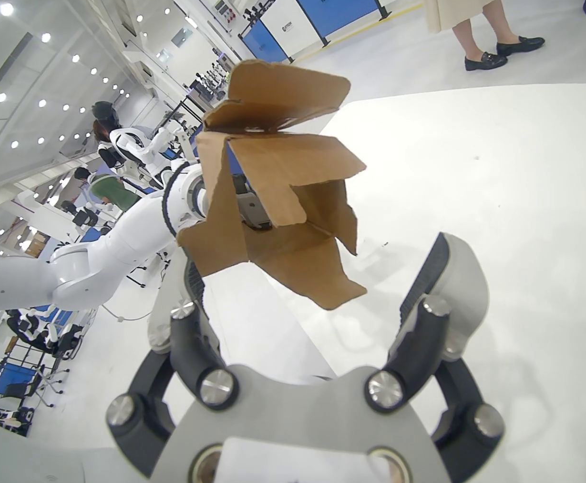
Need the camera-distance difference: pixel [58, 146] minus pixel [439, 86].
1: 2.35 m
2: 4.66 m
3: 3.31 m
4: 1.67 m
3
From the camera, how far is pixel [438, 201]?
1: 0.37 m
2: 0.25 m
1
Give me the difference in range between pixel [86, 23] and pixel [399, 288], the first being farther.
1: 4.95 m
2: 3.32 m
3: 2.23 m
2
Estimate the distance that separates pixel [399, 288] and pixel [438, 201].
1: 0.16 m
2: 0.05 m
3: 0.03 m
4: 0.09 m
1
Please identify which of pixel [115, 122] and pixel [537, 269] is nearest the camera.
1: pixel [537, 269]
2: pixel [115, 122]
1
